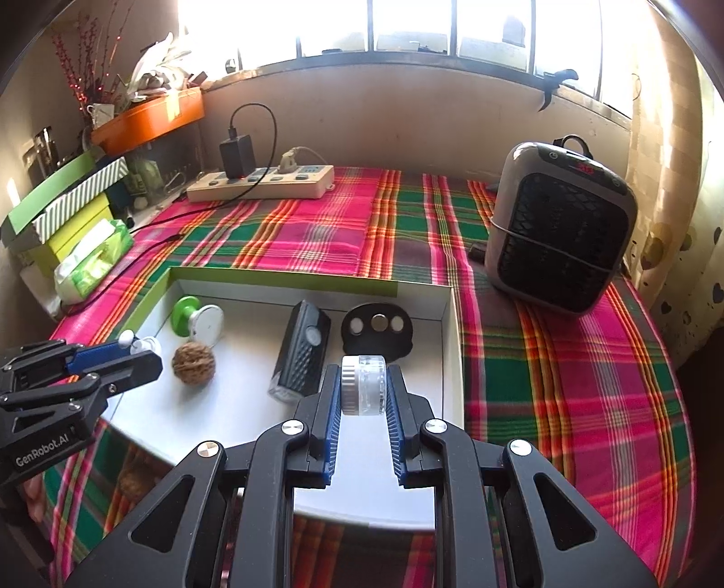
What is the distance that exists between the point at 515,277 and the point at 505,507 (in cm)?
18.5

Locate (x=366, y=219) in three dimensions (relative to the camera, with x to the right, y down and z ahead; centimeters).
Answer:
(0.8, -9.7, 31.3)

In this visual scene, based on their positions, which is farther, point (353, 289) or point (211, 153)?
point (211, 153)

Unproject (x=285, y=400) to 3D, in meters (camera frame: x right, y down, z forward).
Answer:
(-0.042, 0.055, 0.148)

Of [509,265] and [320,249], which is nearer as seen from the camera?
[509,265]

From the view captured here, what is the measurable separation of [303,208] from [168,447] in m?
0.30

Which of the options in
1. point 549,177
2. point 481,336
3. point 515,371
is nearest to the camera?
point 549,177

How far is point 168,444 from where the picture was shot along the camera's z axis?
134mm

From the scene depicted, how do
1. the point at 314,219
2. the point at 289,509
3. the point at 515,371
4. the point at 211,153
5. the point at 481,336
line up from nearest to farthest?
the point at 289,509 < the point at 515,371 < the point at 481,336 < the point at 314,219 < the point at 211,153

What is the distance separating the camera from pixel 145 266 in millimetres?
272

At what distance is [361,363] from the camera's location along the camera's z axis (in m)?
0.11

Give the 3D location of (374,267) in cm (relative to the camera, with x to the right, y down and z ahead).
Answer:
(1.3, -3.3, 25.1)

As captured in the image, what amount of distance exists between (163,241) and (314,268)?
0.761 ft

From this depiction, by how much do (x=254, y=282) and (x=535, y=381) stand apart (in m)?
0.22

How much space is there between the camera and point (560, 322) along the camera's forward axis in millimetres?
198

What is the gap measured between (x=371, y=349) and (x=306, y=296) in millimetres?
66

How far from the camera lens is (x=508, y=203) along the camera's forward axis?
6.83 inches

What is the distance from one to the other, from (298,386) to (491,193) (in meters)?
0.40

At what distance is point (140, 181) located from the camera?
39.2 centimetres

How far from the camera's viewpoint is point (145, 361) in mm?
119

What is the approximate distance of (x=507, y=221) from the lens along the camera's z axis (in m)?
0.18

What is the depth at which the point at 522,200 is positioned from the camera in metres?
0.16

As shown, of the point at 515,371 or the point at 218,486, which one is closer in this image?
the point at 218,486
